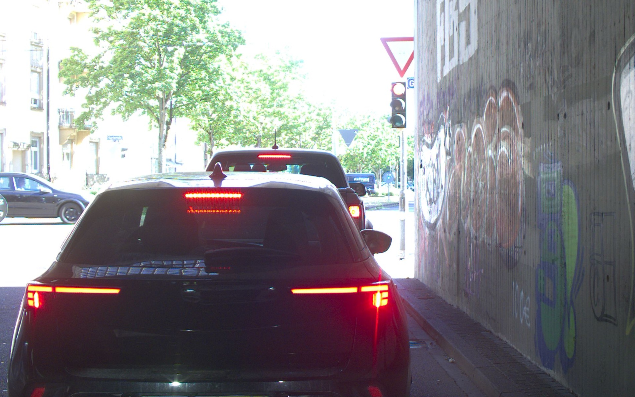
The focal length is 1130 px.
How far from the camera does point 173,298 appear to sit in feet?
14.9

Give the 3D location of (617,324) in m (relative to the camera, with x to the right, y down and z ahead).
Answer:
(1.78, 0.76, 6.65)

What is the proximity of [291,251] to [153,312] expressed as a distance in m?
0.65

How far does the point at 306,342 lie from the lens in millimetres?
4675

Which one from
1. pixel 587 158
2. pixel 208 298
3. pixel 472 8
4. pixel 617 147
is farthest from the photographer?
pixel 472 8

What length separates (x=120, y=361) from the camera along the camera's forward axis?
15.0 ft

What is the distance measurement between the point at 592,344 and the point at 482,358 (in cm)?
208

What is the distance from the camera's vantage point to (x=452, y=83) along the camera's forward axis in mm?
13398

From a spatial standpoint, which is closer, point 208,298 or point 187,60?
point 208,298

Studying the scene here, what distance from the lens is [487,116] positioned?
433 inches

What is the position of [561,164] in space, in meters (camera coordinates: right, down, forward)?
(1.72, -0.21, 7.90)

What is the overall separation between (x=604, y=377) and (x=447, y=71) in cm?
729

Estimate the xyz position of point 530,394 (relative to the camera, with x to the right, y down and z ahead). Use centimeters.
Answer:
(145, 133, 760)

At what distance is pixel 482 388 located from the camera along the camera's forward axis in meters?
8.47

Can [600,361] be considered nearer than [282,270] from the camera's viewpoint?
No

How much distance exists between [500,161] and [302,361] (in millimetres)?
6082

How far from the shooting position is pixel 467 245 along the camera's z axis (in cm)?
1223

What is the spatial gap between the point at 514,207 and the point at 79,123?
186 ft

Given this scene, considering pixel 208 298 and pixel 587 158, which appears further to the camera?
pixel 587 158

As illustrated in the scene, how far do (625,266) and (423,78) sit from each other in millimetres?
10037

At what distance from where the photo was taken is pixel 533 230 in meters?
8.82

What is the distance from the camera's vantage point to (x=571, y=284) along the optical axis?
25.2 ft

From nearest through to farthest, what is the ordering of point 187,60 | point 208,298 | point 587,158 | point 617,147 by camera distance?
point 208,298
point 617,147
point 587,158
point 187,60
